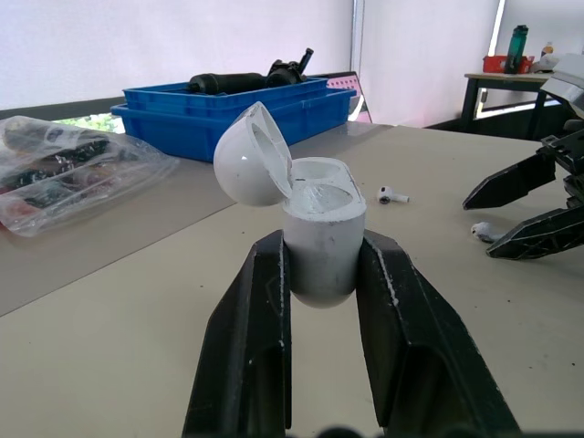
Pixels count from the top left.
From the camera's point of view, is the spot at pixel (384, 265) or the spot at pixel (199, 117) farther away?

the spot at pixel (199, 117)

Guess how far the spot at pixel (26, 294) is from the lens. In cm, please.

It's roughly 21.0 cm from the lens.

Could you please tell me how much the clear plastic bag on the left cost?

I'm sorry, but the photo doesn't show what the bag cost, so I can't tell.

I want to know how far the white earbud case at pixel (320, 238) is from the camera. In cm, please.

It's roughly 7.8 cm from the lens.

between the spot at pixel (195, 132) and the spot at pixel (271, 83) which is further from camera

It would be the spot at pixel (271, 83).

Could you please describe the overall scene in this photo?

A dark gripper holds an open white earbud case above a light-coloured table, while another gripper on the right reaches for a small white earbud. A second earbud lies on the table nearby. Blue bins and a clear plastic bag sit further back, in front of pale walls or screens.

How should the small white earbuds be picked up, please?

Please grip each one gently and squarely, using only light force so that it doesn't slip or get damaged.

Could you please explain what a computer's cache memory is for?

Cache memory keeps frequently used data close to the processor so that it can be reached more quickly.

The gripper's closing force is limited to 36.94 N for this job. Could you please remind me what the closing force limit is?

The closing force limit for this job is 36.94 N.

